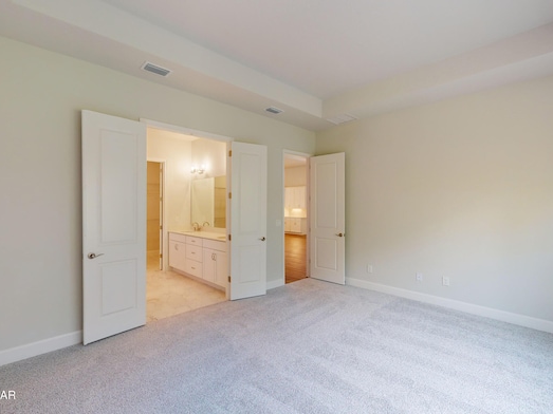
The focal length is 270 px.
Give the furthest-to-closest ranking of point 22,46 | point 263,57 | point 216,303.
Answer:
point 216,303 → point 263,57 → point 22,46

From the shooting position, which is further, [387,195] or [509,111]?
[387,195]

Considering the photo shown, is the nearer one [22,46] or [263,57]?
[22,46]

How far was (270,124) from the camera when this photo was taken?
4.73 m

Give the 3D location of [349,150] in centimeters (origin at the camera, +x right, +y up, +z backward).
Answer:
(134, 104, -500)

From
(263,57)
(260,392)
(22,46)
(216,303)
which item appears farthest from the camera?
(216,303)

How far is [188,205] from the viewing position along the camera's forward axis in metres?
6.21

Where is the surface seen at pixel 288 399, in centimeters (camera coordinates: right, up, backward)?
(9, -143, -201)

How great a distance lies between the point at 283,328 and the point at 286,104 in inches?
122

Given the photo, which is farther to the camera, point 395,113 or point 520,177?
point 395,113

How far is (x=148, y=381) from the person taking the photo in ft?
7.22

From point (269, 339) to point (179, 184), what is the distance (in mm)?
4283

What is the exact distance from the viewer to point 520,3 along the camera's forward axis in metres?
2.42

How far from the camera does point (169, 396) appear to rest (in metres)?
2.04

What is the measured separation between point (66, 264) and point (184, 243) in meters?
2.67

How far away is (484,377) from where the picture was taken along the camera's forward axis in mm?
2292

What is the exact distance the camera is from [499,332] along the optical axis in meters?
3.11

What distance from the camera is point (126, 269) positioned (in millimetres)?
3073

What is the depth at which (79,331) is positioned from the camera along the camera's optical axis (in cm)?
283

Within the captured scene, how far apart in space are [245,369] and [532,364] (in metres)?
2.61

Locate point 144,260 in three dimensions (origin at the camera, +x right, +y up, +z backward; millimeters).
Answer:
(-1565, -632, -3212)

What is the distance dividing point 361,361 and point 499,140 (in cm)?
319

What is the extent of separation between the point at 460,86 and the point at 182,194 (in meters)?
5.35
